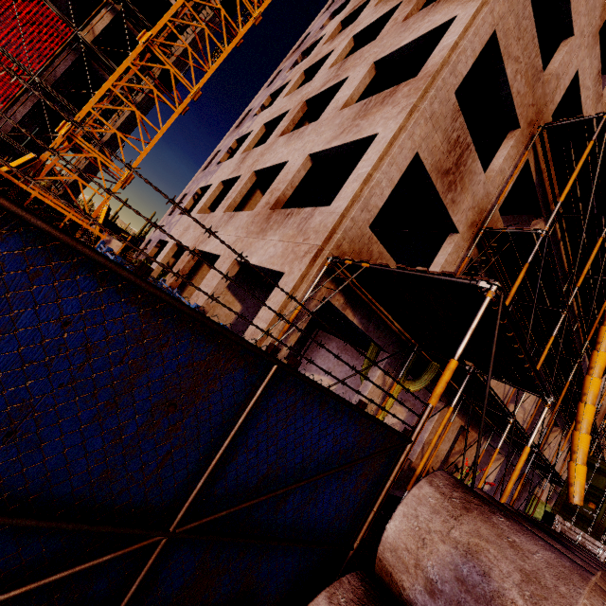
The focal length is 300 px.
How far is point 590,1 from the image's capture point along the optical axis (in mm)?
9859

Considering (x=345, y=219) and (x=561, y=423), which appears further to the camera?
(x=561, y=423)

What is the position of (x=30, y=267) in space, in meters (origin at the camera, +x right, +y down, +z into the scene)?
(-1.06, -0.14, 1.18)

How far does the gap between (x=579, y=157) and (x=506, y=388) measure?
357 inches

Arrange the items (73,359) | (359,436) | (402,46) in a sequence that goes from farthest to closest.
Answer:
(402,46)
(359,436)
(73,359)

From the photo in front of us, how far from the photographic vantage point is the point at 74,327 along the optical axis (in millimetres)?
1307

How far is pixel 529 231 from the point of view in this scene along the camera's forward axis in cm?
784

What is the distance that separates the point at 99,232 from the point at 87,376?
13855 millimetres

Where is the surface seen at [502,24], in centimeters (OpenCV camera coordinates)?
(500, -700, 761)

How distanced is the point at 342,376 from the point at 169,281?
8.63 metres

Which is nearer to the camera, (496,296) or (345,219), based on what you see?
(496,296)

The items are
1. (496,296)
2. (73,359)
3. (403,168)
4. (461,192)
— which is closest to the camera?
(73,359)

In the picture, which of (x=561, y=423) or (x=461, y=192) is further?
(x=561, y=423)

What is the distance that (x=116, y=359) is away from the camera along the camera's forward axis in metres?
1.43

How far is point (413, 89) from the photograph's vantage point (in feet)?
23.2

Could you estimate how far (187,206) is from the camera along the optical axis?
61.9ft

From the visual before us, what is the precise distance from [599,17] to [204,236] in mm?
15993

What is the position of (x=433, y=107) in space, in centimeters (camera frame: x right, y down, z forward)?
(296, -444, 688)

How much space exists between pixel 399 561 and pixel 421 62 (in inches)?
489

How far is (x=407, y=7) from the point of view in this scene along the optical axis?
10.7 m

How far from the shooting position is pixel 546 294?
9.77 m

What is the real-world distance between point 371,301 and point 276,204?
14.6 ft

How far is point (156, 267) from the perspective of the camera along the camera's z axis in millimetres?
15008
